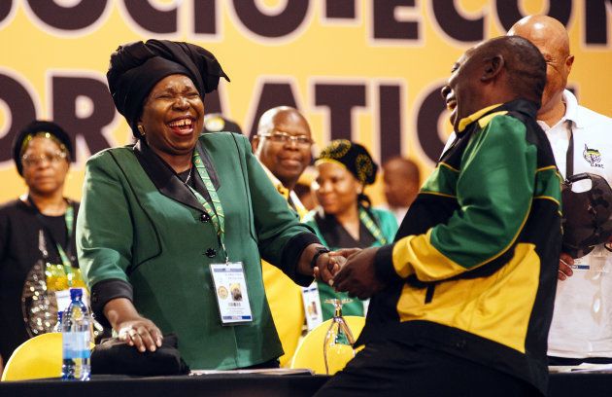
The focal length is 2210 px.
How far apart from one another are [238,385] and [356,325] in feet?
10.2

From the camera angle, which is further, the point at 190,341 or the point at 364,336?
the point at 190,341

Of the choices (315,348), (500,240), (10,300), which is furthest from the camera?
(10,300)

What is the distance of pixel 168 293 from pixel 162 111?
65 centimetres

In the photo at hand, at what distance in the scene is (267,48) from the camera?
15081 millimetres

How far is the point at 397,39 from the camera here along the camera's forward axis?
50.5ft

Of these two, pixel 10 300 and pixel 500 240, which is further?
pixel 10 300

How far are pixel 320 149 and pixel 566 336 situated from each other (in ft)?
22.8

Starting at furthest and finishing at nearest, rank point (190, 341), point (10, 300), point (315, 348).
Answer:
point (10, 300), point (315, 348), point (190, 341)

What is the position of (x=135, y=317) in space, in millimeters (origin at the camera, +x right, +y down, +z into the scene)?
(-498, 347, 6465)

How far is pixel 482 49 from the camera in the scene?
5952 mm

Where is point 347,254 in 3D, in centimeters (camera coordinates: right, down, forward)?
(13, 18, 720)

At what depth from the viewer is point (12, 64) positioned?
46.9 ft

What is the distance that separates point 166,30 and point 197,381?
8999 millimetres

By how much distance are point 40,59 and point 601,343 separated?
6956 mm

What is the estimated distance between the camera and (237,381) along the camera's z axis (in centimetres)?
595

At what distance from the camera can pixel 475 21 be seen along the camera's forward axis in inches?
616

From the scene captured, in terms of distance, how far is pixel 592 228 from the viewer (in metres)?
7.86

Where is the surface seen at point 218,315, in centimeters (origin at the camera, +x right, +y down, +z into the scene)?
(-28, 37, 708)

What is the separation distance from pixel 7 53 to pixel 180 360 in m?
8.34

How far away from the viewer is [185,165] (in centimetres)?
746

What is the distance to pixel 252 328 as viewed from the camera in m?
7.16
